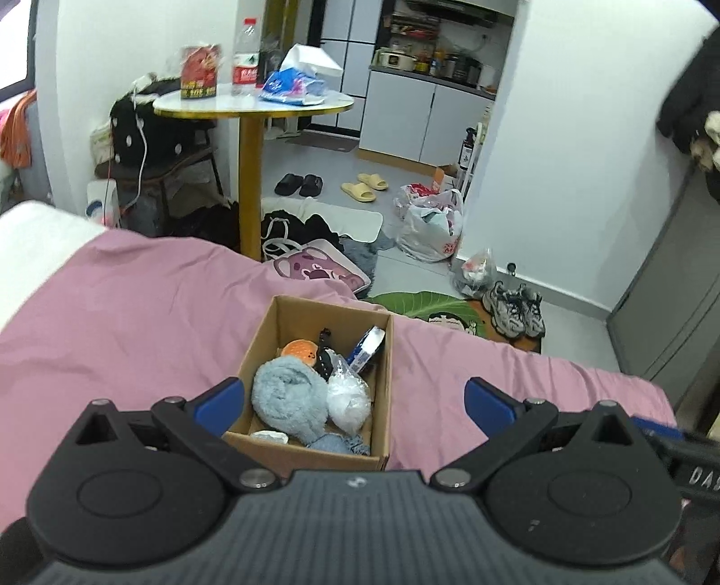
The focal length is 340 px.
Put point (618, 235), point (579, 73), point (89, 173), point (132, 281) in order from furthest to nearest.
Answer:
point (618, 235) > point (89, 173) > point (579, 73) > point (132, 281)

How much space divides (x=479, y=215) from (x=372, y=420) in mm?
1150

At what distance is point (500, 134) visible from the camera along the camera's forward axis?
3.456ft

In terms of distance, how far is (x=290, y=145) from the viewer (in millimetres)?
2532

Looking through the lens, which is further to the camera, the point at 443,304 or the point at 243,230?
the point at 443,304

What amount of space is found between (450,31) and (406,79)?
695mm

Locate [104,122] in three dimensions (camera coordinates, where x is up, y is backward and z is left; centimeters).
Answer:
(74.5, -95.4, 104.9)

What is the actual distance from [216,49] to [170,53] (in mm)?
885

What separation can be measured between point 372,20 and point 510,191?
83.92 inches

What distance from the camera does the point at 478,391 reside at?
0.402 ft

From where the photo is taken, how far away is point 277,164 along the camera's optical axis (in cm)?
216.0

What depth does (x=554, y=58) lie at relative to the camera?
78.7 centimetres

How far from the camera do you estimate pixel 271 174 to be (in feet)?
6.61

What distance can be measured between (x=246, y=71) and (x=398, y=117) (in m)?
1.79

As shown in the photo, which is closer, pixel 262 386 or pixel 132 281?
pixel 262 386

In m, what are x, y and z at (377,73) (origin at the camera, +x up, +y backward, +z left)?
(1.611, -1.973, -0.160)

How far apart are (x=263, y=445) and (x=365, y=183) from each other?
1922mm

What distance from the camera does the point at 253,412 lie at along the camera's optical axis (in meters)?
0.36

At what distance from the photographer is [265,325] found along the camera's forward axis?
380mm

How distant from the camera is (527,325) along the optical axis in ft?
3.81

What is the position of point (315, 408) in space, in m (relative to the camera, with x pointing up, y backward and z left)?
(-0.112, -0.331, 0.040)

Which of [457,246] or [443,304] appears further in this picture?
[457,246]

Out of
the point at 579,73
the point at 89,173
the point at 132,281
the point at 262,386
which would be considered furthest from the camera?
the point at 89,173
